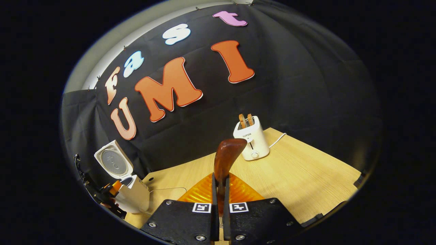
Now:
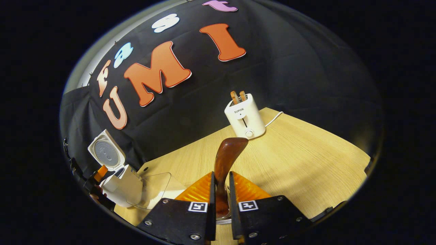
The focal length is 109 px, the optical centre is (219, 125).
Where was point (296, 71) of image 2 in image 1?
[300, 92]
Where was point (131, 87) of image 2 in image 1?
[142, 101]
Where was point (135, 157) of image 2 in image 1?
[139, 166]
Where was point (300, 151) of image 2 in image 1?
[298, 171]
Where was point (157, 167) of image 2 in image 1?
[163, 179]
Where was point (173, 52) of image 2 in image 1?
[185, 70]
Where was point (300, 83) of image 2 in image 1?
[303, 104]
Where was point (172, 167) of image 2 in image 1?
[180, 180]
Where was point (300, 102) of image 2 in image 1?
[303, 122]
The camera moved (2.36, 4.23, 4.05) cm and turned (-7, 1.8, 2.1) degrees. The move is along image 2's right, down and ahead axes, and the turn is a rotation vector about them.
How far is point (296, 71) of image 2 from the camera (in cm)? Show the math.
In image 1: (300, 92)
Lens distortion: too large to triangulate
Estimated depth ≈ 37.5 cm
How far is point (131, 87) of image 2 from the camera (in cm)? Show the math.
In image 1: (142, 101)
Lens distortion: too large to triangulate
Estimated depth ≈ 43.1 cm
